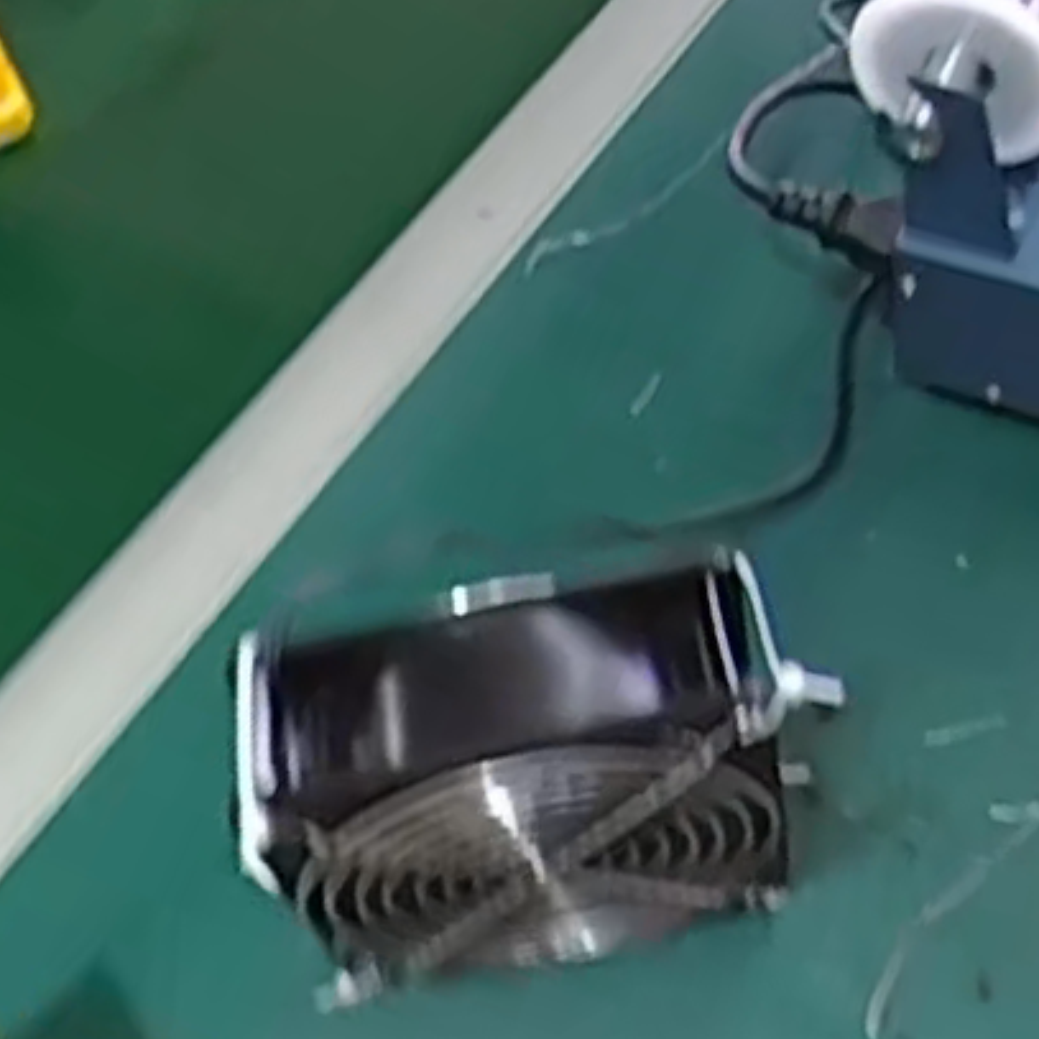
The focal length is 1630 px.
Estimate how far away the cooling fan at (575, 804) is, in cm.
40.6
